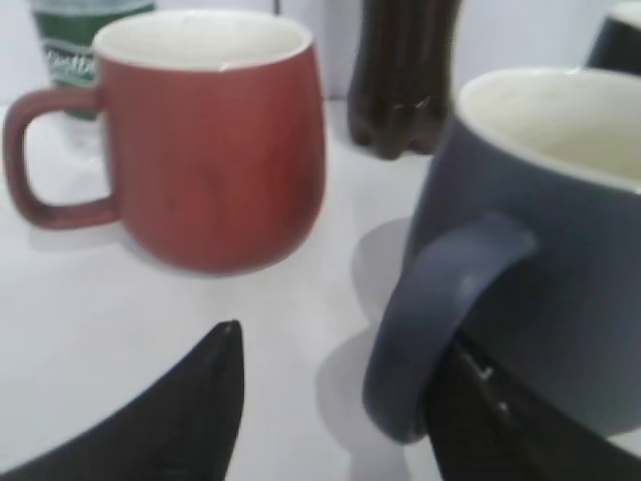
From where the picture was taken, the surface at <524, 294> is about 0.112 metres away.
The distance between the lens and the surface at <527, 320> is 0.113 metres.
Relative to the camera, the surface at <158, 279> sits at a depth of 0.193 metres.
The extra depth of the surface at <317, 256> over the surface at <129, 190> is 0.029 metres.
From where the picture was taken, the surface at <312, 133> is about 0.188 metres away.
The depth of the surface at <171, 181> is 0.168 metres.
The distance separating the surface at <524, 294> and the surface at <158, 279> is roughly 0.136 metres.
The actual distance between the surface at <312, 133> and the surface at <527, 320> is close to 0.106 metres.
